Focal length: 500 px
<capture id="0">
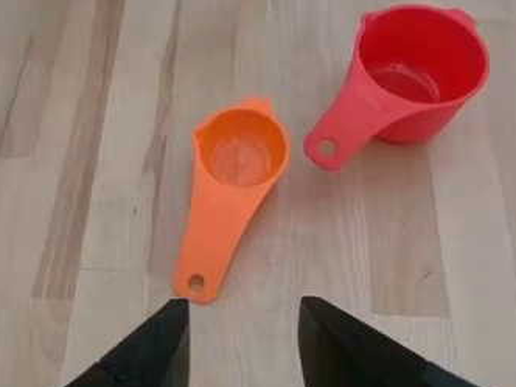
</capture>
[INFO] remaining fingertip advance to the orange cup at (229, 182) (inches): 9.2
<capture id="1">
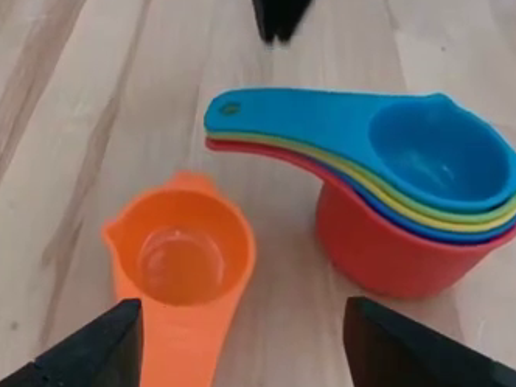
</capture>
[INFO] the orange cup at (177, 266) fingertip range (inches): 4.9
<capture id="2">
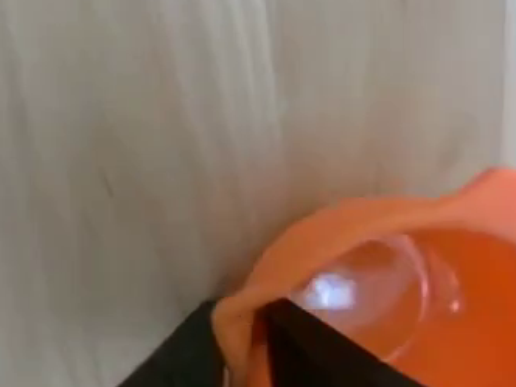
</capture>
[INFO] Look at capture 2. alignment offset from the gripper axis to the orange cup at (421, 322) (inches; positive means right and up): 1.6, -0.1
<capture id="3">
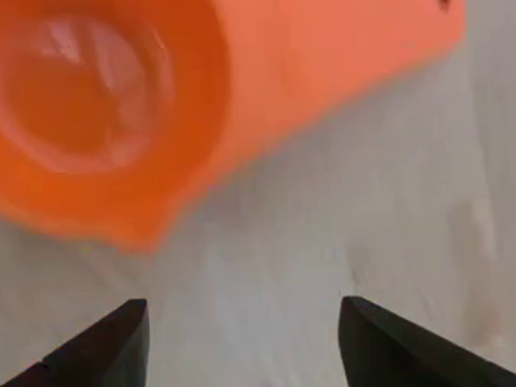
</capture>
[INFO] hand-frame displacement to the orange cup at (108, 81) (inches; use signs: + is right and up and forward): -1.2, 1.9, 1.1
